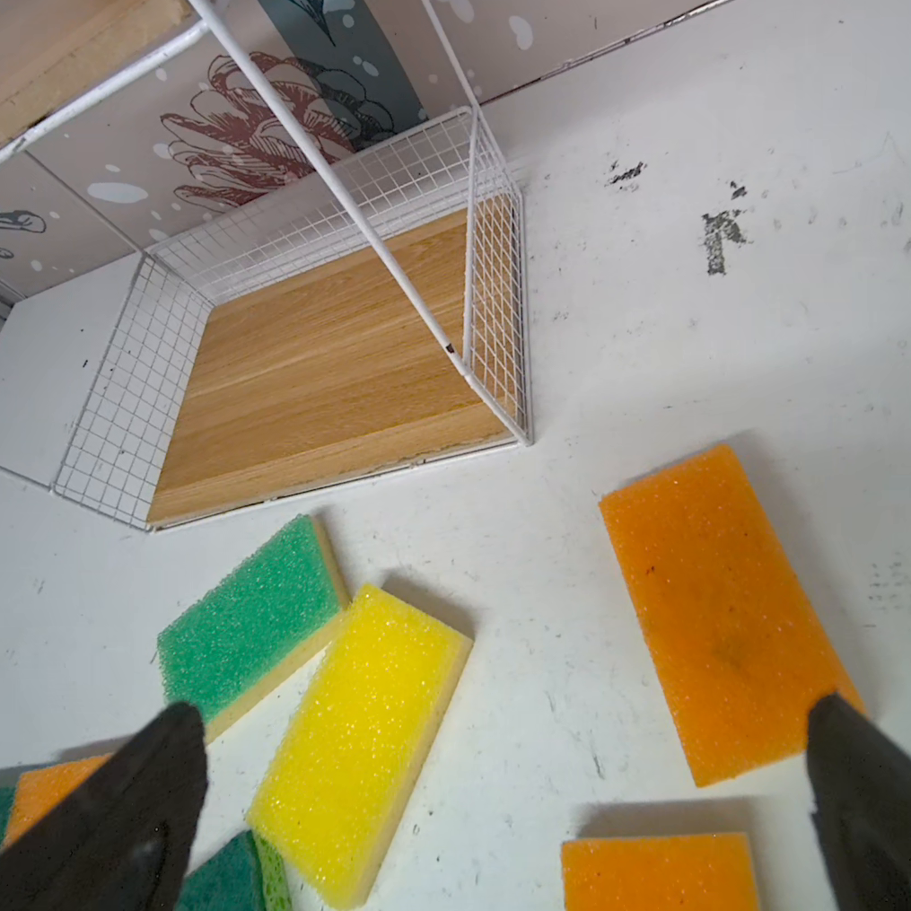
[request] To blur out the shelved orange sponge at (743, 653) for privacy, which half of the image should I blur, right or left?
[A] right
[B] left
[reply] [A] right
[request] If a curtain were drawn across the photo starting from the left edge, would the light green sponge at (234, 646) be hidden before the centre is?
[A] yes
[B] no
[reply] [A] yes
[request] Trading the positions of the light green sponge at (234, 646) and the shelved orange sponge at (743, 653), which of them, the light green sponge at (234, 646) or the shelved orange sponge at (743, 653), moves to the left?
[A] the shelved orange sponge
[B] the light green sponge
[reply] [A] the shelved orange sponge
